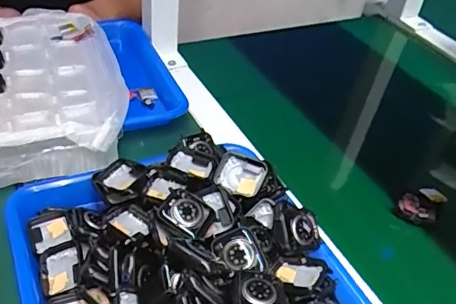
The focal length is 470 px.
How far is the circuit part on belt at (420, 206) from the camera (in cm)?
47.9
